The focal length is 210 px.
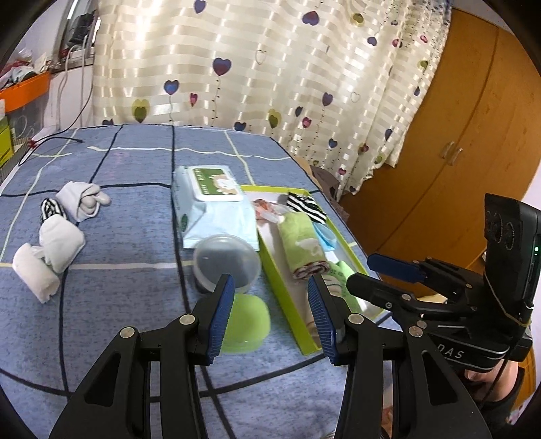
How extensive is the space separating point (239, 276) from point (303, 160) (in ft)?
2.147

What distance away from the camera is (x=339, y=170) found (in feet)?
3.313

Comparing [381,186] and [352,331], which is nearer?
[352,331]

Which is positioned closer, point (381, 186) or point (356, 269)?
point (356, 269)

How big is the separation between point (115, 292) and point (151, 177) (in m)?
0.227

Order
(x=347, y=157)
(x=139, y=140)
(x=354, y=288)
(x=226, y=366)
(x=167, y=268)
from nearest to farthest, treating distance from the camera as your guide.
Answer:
(x=354, y=288), (x=226, y=366), (x=167, y=268), (x=139, y=140), (x=347, y=157)

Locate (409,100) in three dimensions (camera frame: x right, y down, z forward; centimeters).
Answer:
(66.3, -59.7, 67.4)

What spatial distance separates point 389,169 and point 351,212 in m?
0.352

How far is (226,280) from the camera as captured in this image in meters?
0.109

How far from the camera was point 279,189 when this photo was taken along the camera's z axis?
1.288ft

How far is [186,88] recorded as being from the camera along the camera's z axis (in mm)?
487

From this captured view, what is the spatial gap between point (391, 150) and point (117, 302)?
1.160 meters

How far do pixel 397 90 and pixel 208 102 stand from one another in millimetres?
821

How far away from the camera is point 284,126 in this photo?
72.0 cm

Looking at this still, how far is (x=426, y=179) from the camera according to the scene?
763 mm

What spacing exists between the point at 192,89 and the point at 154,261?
0.556 meters

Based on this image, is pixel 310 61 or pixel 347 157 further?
pixel 347 157

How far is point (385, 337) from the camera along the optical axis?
0.215 feet

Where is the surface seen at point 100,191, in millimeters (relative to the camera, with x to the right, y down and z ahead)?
(-253, -53, 233)

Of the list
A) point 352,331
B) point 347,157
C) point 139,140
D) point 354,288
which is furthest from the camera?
point 347,157

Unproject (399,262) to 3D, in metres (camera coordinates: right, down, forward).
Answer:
(0.122, 0.034, 0.164)

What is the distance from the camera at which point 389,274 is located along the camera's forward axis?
0.565 ft

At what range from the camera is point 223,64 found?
0.504 m
